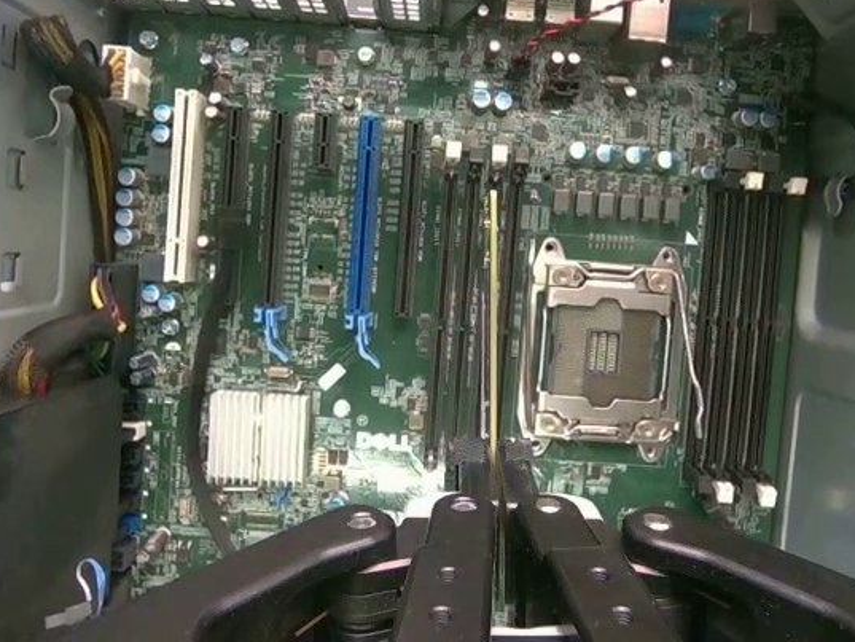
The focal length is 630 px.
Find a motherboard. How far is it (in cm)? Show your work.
Location: (445, 242)
Endpoints: (140, 301), (791, 290)
Apparent size = √((791 − 140)² + (301 − 290)²) = 651 px
Real size ≈ 30.6 cm
Depth = focal length × real size ÷ apparent size = 630 × 30.6 ÷ 651 = 29.6 cm
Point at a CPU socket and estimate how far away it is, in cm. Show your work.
Location: (601, 354)
Endpoints: (594, 440), (609, 264)
Apparent size = √((609 − 594)² + (440 − 264)²) = 177 px
Real size ≈ 8.3 cm
Depth = focal length × real size ÷ apparent size = 630 × 8.3 ÷ 177 = 29.5 cm
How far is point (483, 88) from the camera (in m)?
0.293
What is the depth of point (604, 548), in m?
0.093
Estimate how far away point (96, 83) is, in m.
0.238
